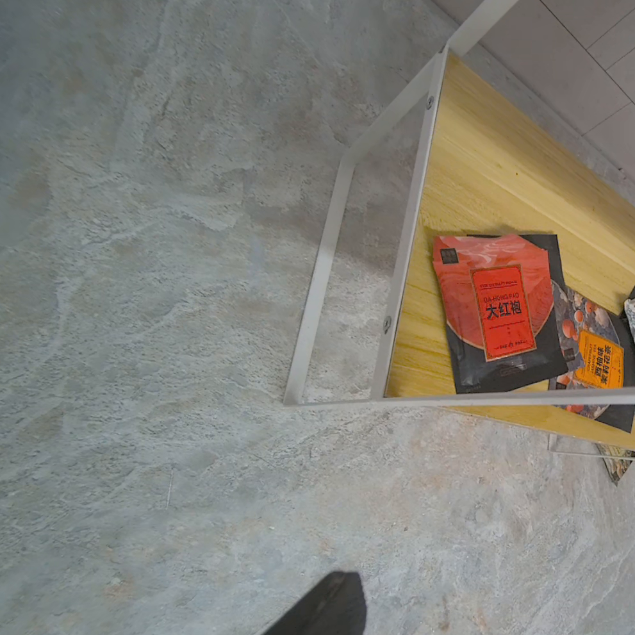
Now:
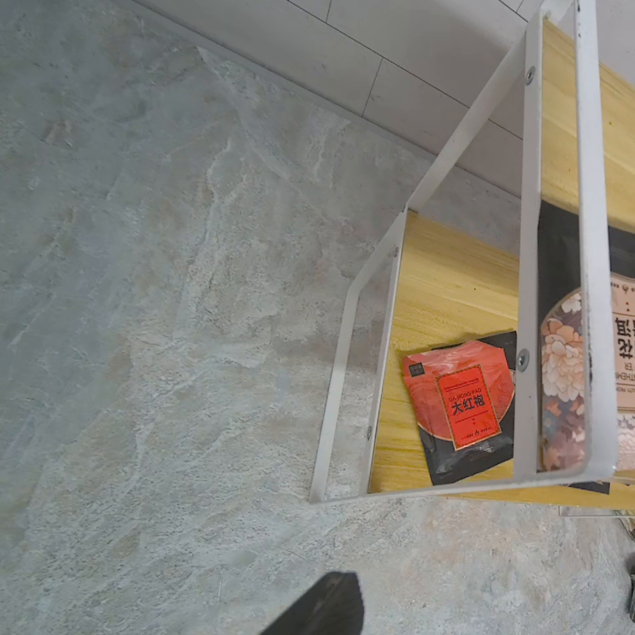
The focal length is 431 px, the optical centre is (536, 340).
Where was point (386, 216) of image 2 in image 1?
[392, 76]
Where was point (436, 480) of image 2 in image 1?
[460, 392]
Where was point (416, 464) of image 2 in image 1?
[441, 371]
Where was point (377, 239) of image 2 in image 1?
[382, 102]
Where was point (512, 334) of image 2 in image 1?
[554, 238]
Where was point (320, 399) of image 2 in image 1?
[301, 285]
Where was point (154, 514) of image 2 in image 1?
[83, 393]
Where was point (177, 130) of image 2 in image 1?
out of view
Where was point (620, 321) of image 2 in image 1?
out of view
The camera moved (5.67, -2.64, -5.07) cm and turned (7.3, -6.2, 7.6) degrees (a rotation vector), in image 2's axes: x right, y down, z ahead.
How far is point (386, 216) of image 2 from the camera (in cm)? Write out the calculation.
Match in image 1: (392, 76)
Lens distortion: small, but non-square pixels can throw off triangulation
Depth by eye ≈ 49.2 cm
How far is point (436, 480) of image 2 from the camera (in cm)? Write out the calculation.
Match in image 1: (460, 392)
Lens distortion: small, but non-square pixels can throw off triangulation
Depth by eye ≈ 28.2 cm
